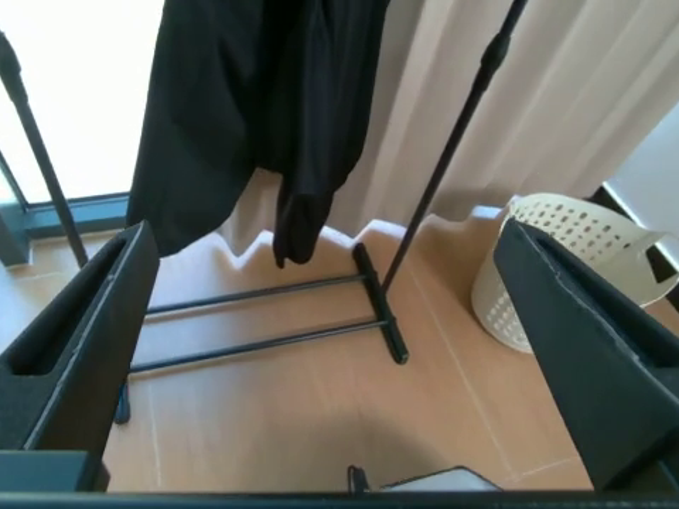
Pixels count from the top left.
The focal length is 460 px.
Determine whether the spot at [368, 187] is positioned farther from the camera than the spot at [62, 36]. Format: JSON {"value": true}
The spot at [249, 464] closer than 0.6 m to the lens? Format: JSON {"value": false}
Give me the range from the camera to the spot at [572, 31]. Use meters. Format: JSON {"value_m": 1.14}
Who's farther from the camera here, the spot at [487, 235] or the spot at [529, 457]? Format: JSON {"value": "spot at [487, 235]"}
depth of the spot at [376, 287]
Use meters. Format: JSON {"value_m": 1.43}
